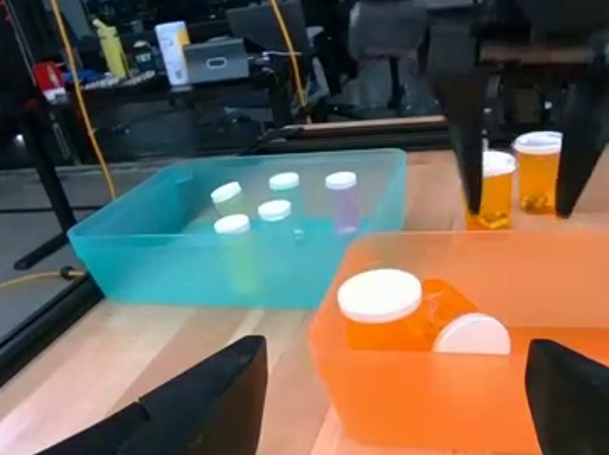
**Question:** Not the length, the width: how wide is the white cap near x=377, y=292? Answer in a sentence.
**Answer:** My estimate is 1.8 inches.

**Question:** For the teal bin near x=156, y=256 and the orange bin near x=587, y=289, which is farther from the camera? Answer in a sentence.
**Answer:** The teal bin is further.

